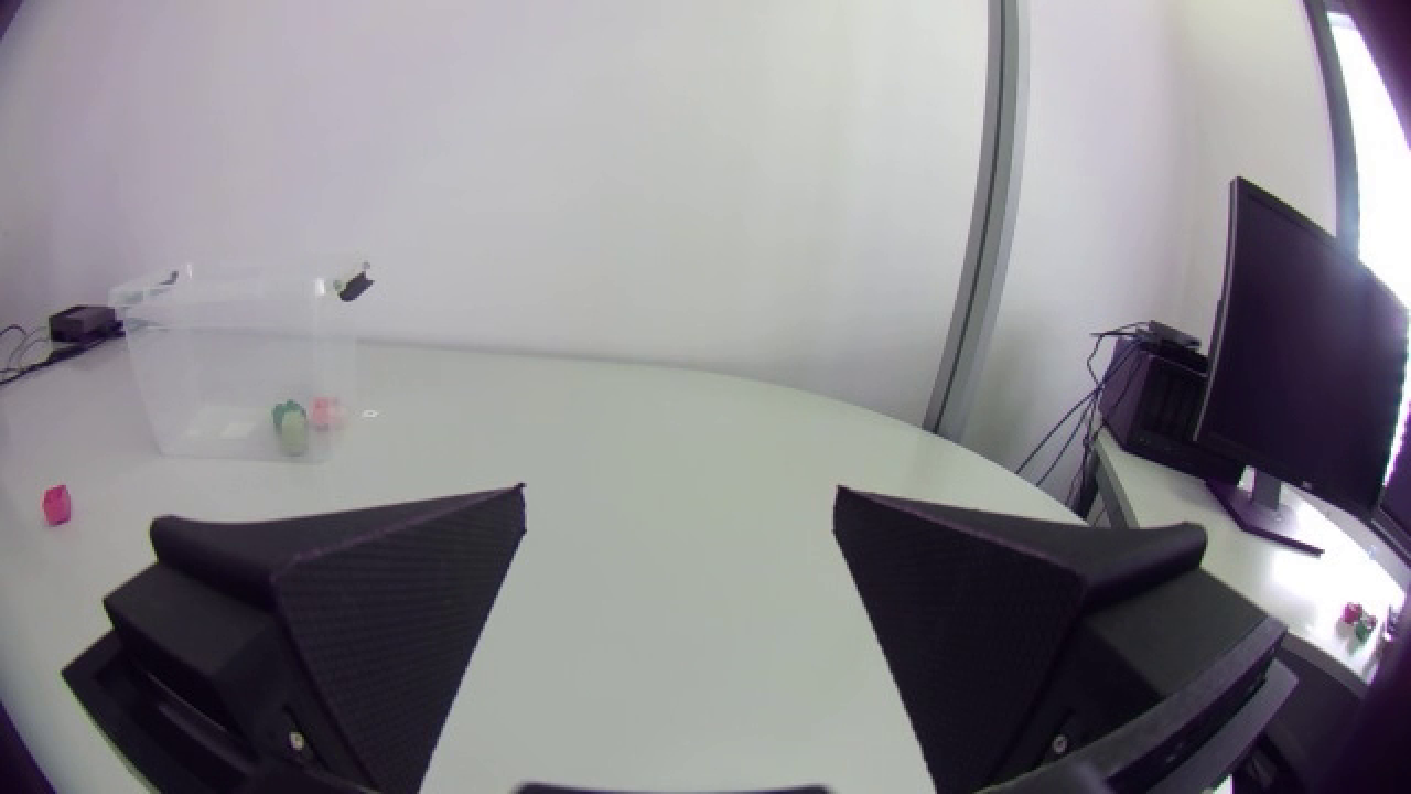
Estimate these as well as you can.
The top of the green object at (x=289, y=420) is 5.5 centimetres above the table.
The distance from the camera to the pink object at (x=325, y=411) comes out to 38.1 centimetres.
